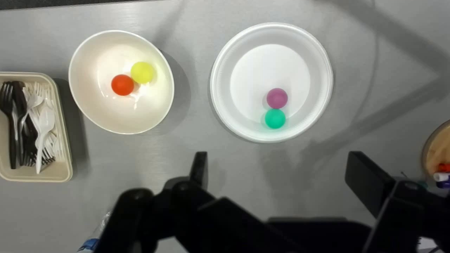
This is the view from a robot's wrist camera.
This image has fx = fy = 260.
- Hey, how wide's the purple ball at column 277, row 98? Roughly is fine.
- 4 centimeters.
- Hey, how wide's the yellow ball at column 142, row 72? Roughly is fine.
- 4 centimeters.
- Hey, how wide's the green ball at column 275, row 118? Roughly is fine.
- 4 centimeters.
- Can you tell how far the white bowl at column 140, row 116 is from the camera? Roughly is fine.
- 50 centimeters.
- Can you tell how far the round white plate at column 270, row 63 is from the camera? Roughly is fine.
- 49 centimeters.
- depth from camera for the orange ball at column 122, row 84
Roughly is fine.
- 47 centimeters.
